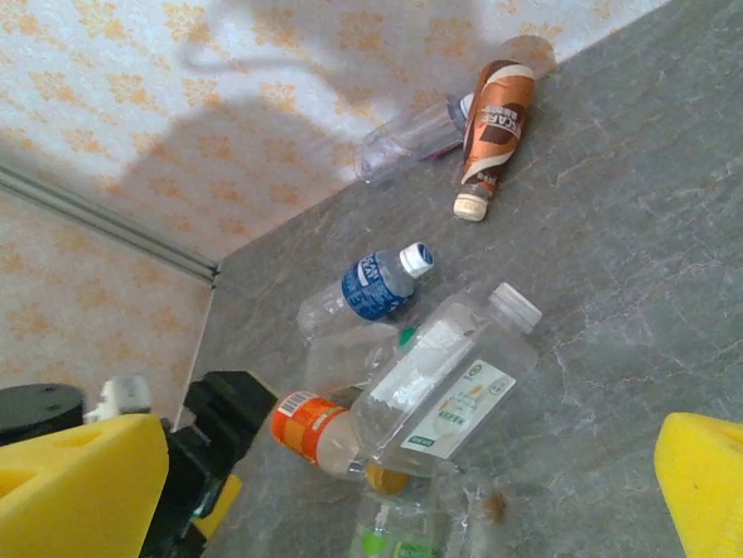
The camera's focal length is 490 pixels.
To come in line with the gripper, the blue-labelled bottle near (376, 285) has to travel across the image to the right.
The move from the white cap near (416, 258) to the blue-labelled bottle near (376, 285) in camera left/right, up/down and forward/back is 4.0cm left, 2.8cm down and 0.6cm forward.
